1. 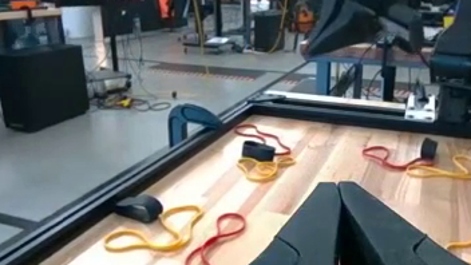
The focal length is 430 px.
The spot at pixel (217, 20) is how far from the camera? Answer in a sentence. Measured from the camera, the spot at pixel (217, 20) is 515.8 cm away.
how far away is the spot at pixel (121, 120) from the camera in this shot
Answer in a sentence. From where the picture was taken, the spot at pixel (121, 120) is about 365.7 cm away.
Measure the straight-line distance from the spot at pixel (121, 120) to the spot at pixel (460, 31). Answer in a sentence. Going straight from the spot at pixel (121, 120) to the spot at pixel (460, 31) covers 327.4 cm.
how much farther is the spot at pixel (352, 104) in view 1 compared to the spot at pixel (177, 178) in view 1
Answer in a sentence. Measured from the camera, the spot at pixel (352, 104) in view 1 sits behind the spot at pixel (177, 178) in view 1 by 25.2 cm.
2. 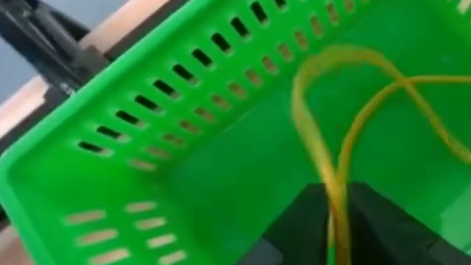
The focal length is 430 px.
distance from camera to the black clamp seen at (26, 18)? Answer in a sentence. The estimated depth of the black clamp seen at (26, 18) from the camera is 16.3 cm.
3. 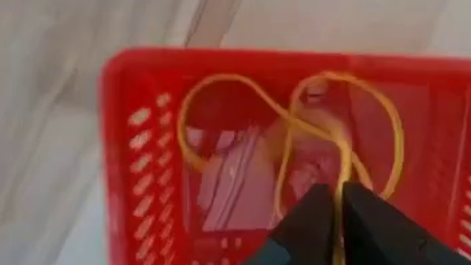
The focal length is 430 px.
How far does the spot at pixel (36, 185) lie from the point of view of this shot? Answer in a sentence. The distance from the camera to the spot at pixel (36, 185) is 18.0 cm.
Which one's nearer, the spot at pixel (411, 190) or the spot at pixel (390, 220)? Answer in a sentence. For the spot at pixel (411, 190) versus the spot at pixel (390, 220), closer to the camera is the spot at pixel (390, 220).
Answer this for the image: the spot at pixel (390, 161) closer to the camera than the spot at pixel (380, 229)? no
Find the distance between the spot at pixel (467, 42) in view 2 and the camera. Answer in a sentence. Looking through the camera, the spot at pixel (467, 42) in view 2 is about 14.1 cm away.
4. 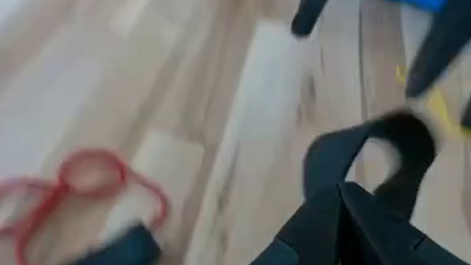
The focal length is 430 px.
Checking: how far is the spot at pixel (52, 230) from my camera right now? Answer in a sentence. From the viewpoint of this photo, the spot at pixel (52, 230) is 22.7 cm away.
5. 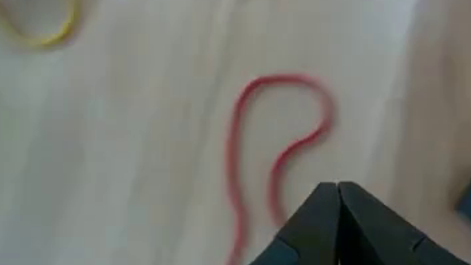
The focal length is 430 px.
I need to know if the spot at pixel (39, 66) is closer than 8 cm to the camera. no
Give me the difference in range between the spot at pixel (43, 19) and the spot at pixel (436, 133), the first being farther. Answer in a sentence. The range offset of the spot at pixel (43, 19) beyond the spot at pixel (436, 133) is 3.2 cm.
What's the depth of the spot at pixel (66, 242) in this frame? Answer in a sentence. Along the camera's viewing axis, the spot at pixel (66, 242) is 18.7 cm out.
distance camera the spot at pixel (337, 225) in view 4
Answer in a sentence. The range from the camera to the spot at pixel (337, 225) in view 4 is 7.8 cm.
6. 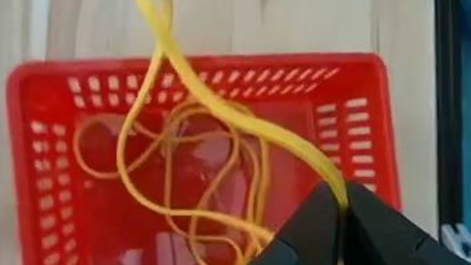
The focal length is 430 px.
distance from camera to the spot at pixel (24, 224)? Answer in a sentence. Looking through the camera, the spot at pixel (24, 224) is about 15.8 cm away.
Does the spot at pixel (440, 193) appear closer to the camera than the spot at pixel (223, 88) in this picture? no
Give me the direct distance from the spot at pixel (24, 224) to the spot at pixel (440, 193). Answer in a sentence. The spot at pixel (440, 193) lies at a distance from the spot at pixel (24, 224) of about 23.3 cm.
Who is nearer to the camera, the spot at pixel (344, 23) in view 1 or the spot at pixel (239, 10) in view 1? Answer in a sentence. The nearer to the camera, of the spot at pixel (344, 23) in view 1 and the spot at pixel (239, 10) in view 1, is the spot at pixel (344, 23) in view 1.
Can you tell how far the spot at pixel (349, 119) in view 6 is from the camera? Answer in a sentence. From the lens, the spot at pixel (349, 119) in view 6 is about 21.6 cm away.
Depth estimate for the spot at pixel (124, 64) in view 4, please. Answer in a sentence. The z-distance from the camera to the spot at pixel (124, 64) in view 4 is 30.8 cm.
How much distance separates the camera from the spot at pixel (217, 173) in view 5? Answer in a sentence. The spot at pixel (217, 173) in view 5 lies at roughly 17.6 cm from the camera.
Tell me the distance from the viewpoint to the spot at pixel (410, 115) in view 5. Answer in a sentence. The z-distance from the camera to the spot at pixel (410, 115) in view 5 is 16.2 cm.
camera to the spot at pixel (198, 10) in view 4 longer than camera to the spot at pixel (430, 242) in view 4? yes
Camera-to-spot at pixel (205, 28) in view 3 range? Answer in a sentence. The distance between the lens and the spot at pixel (205, 28) in view 3 is 16.7 cm.
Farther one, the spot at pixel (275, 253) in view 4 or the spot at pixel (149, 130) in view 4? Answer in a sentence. When the spot at pixel (275, 253) in view 4 and the spot at pixel (149, 130) in view 4 are compared by camera distance, the farther is the spot at pixel (149, 130) in view 4.
